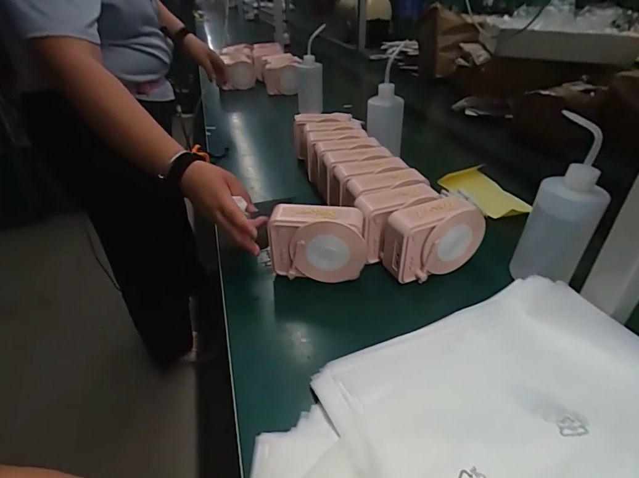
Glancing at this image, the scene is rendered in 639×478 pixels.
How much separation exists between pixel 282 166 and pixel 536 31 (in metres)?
0.985

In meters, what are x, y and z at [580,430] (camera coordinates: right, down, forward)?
(0.231, 0.171, 0.346)

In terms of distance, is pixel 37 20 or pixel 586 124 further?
pixel 37 20

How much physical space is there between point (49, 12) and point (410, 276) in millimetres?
625

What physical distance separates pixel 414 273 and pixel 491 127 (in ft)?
2.661

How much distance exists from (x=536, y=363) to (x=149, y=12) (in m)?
0.951

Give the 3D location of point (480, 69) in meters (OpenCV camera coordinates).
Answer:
(0.488, -0.514, 1.179)

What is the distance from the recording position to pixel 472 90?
122.8 centimetres

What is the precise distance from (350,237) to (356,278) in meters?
0.072

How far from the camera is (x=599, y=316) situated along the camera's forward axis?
0.429 meters

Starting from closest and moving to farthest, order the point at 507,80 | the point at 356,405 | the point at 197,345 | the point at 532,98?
the point at 356,405, the point at 532,98, the point at 507,80, the point at 197,345

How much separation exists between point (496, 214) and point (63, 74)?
75.0cm

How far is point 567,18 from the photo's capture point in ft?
3.556

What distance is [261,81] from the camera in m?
1.445

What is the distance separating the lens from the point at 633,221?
1.243 feet

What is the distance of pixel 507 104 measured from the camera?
1.101 meters

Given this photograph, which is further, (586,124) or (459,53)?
(459,53)

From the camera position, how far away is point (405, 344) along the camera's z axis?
1.476ft

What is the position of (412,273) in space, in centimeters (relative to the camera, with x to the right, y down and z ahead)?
(12.9, 4.7, 53.7)

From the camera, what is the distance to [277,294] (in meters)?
0.574

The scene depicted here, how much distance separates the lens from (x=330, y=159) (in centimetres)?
70.2

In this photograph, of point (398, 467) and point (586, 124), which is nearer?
point (398, 467)

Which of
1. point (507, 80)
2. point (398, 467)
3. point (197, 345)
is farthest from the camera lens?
point (197, 345)
